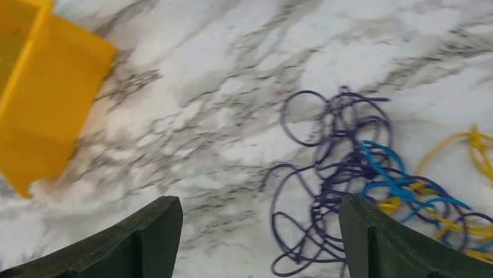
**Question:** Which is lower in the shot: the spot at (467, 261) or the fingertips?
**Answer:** The spot at (467, 261).

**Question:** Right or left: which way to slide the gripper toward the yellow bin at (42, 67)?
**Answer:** Left.

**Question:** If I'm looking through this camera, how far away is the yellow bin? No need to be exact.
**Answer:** 31 cm.

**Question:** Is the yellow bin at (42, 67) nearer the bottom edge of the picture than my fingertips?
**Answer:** No.

